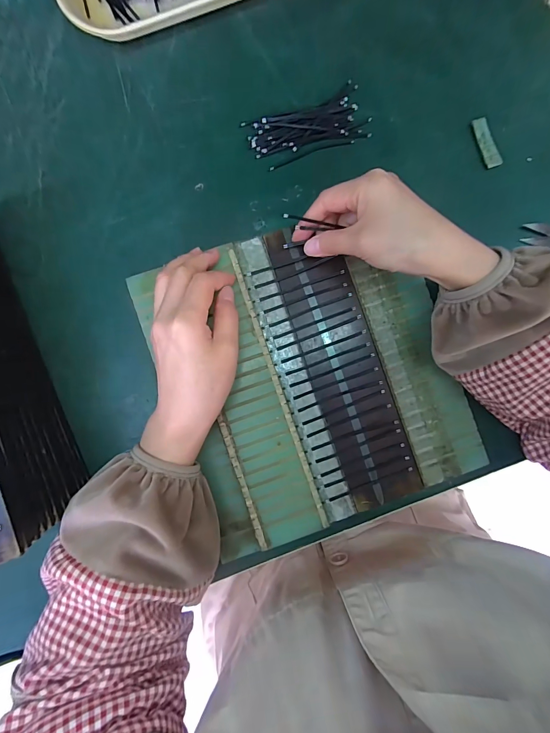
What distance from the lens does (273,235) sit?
0.305 meters

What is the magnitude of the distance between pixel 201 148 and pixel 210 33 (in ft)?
0.351

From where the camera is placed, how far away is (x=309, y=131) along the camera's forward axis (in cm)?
30.6

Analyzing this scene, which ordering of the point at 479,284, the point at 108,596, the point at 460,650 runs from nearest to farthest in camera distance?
the point at 460,650 < the point at 108,596 < the point at 479,284

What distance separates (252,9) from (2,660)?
0.601 m

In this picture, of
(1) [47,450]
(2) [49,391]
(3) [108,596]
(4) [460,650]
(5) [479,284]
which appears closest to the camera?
(4) [460,650]

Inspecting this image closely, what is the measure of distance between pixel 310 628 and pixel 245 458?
13.0 cm

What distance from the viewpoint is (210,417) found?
0.251 meters

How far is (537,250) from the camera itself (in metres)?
0.242

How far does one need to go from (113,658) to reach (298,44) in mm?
522

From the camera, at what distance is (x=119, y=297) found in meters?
0.301

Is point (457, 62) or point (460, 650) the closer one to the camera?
point (460, 650)

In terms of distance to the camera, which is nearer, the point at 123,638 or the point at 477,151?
the point at 123,638

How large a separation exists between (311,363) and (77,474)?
0.225 meters

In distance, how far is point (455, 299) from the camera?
9.96 inches

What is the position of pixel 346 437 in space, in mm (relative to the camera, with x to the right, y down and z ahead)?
(66, 65, 305)

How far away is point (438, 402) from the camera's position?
309 millimetres

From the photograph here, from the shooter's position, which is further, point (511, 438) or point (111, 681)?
point (511, 438)

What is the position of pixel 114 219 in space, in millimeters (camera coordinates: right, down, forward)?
(-148, -136, 306)

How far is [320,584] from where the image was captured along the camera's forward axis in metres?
0.280

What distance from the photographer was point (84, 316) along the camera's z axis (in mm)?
299

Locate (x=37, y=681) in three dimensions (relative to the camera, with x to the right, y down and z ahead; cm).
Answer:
(-15.2, 20.2, 21.2)

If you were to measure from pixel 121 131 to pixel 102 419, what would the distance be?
26.7 centimetres
